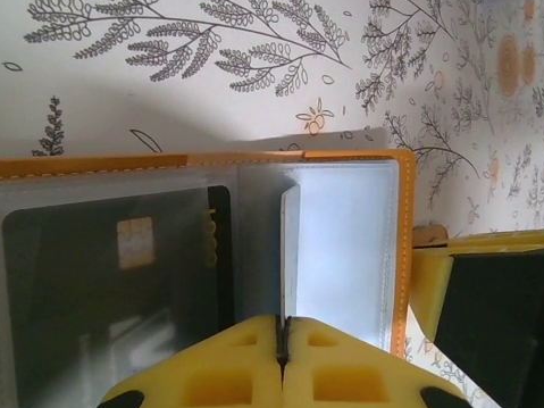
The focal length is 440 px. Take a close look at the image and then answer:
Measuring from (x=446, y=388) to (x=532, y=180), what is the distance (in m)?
0.326

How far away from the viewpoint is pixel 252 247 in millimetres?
123

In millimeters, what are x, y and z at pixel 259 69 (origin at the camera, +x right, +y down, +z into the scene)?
(-4, -42, 135)

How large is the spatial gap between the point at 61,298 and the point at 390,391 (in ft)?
0.209

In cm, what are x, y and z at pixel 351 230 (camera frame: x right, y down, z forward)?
(2.7, 0.9, 15.1)

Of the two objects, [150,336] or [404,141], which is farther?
[404,141]

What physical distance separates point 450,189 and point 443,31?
0.082m

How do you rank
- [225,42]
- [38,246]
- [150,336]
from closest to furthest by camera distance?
1. [38,246]
2. [150,336]
3. [225,42]

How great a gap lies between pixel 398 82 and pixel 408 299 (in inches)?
3.61

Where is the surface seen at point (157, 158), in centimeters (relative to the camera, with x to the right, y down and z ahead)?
(-2.7, -1.1, 10.2)

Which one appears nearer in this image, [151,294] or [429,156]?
[151,294]

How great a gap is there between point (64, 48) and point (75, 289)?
52 millimetres

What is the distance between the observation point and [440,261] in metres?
0.169

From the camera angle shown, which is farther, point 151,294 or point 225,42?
point 225,42

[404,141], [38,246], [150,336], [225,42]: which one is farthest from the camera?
[404,141]

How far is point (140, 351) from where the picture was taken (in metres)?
0.103

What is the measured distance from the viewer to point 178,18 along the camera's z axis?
0.372 ft

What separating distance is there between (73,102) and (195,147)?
0.034 m

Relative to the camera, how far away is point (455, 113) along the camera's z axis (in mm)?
232

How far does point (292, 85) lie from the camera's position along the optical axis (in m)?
0.145

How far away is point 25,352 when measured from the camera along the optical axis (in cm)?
8.5

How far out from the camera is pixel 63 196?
8.6 cm

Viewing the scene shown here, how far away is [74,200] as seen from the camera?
0.088 metres
